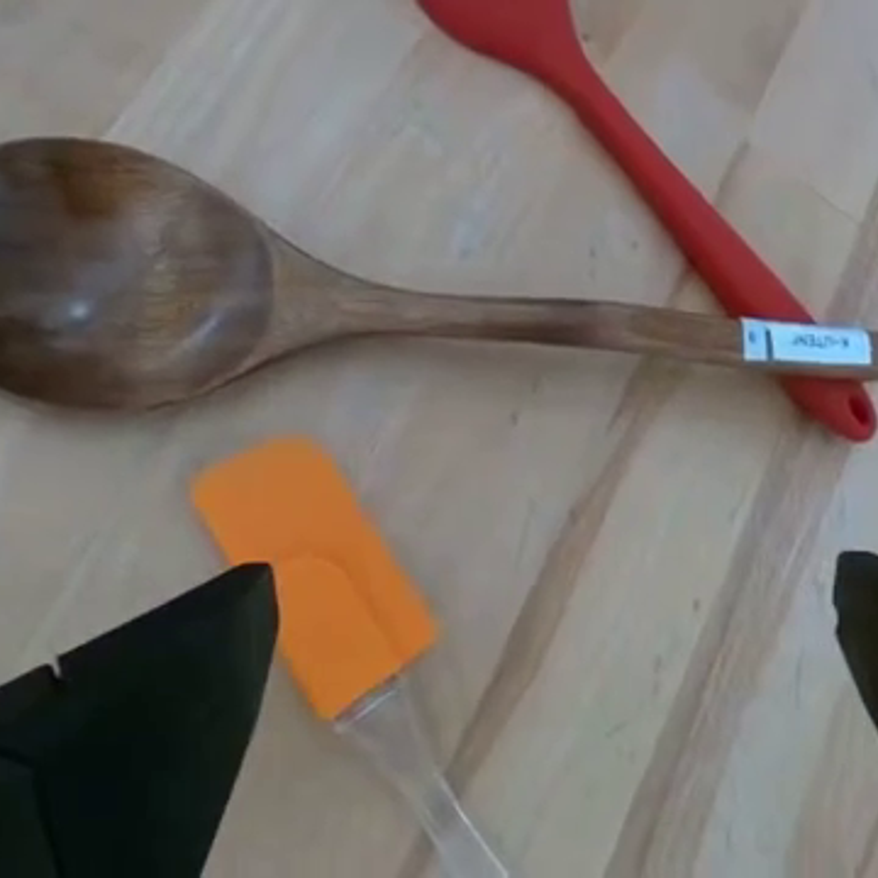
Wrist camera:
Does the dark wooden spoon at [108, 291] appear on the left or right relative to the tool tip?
left
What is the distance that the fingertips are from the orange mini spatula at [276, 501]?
3.3 in
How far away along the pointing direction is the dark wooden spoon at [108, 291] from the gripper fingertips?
2.1 in
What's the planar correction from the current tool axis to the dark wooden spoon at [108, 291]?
left by 3.2 in, up by 1.3 in
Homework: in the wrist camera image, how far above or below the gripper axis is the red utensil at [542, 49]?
up by 3.3 in
